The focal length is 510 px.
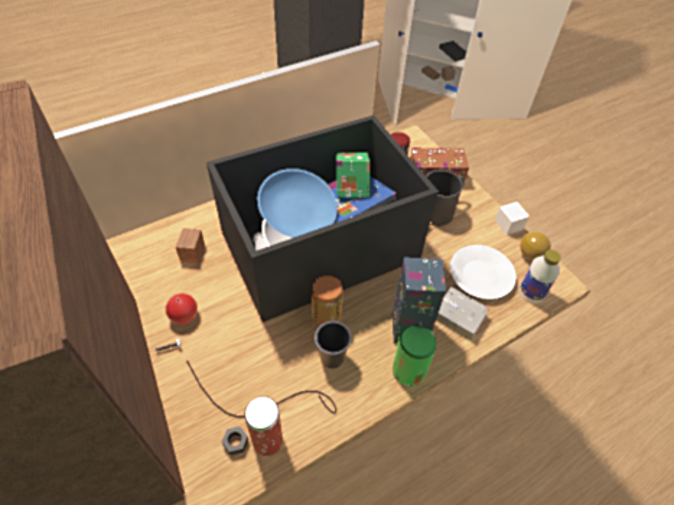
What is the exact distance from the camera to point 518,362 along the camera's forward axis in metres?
1.882

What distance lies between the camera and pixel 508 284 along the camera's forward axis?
43.64 inches

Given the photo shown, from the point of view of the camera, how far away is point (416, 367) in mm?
911

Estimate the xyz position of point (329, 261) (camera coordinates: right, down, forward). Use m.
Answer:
(-0.014, 0.017, 0.999)

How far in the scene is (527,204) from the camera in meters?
2.370

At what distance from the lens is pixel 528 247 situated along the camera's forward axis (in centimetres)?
113.1

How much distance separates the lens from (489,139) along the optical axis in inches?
104.22

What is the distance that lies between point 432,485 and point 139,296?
1.089 m

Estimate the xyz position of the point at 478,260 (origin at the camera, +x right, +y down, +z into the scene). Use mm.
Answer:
(321, 17, 1161)

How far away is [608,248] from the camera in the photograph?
2.221 metres

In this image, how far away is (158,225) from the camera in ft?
3.937

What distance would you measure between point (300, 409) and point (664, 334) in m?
1.676

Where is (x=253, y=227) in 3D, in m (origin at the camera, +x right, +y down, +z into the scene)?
(-0.194, -0.060, 1.202)

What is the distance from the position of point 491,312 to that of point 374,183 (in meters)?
0.368

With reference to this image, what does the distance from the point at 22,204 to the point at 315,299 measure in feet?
1.797

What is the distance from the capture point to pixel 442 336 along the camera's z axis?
3.431 feet
